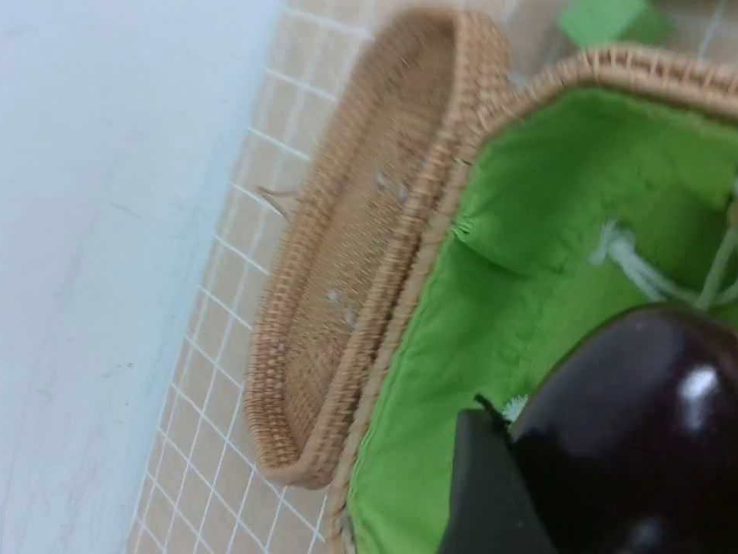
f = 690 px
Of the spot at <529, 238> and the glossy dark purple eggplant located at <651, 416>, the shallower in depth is the glossy dark purple eggplant located at <651, 416>.
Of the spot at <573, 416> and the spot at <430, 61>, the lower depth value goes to the spot at <573, 416>.
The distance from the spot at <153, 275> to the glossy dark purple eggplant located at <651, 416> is 54 cm.
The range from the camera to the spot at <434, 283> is 28 cm.
